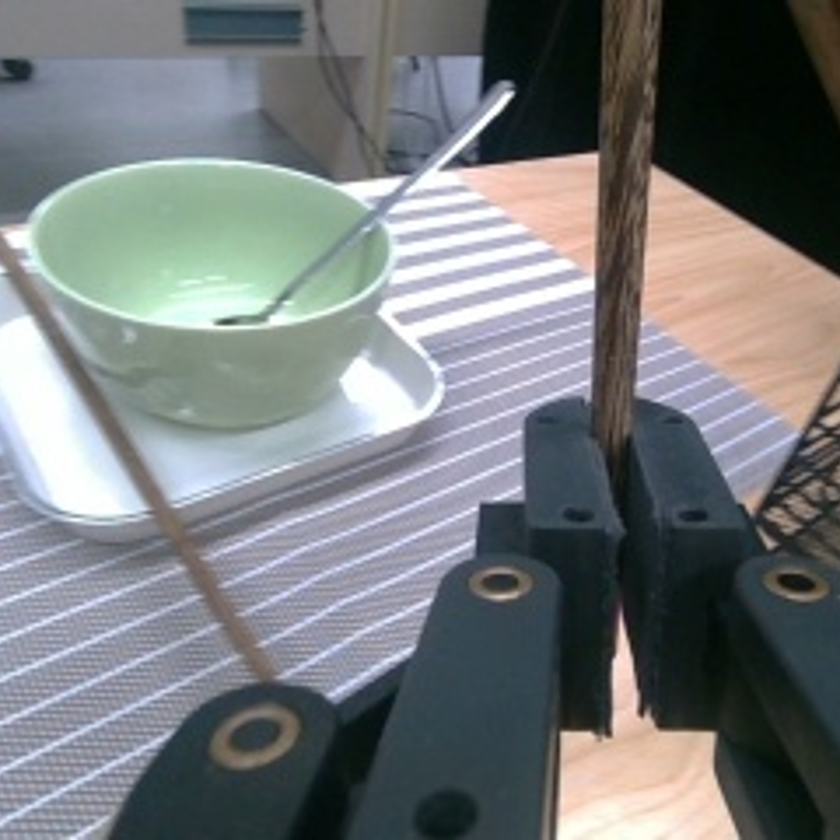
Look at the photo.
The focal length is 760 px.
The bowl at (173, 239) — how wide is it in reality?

0.102 m wide.

